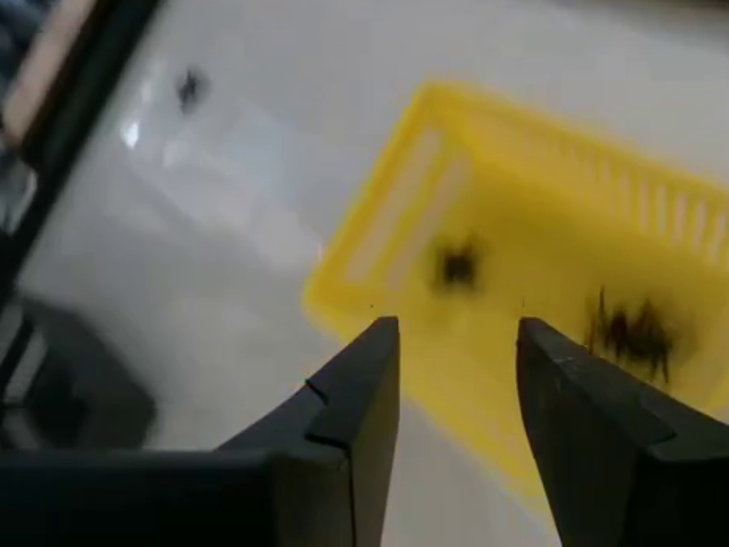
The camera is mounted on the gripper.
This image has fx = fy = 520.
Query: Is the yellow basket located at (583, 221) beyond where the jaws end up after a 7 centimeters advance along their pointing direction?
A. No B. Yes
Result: B.
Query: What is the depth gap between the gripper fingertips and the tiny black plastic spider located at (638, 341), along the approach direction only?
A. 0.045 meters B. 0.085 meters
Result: B.
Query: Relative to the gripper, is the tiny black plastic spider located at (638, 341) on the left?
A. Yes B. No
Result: B.
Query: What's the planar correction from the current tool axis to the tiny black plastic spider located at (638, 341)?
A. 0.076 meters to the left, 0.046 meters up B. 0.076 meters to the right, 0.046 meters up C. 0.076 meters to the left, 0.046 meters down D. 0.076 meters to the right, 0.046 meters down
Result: D.
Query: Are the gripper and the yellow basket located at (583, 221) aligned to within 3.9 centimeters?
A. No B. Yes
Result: A.
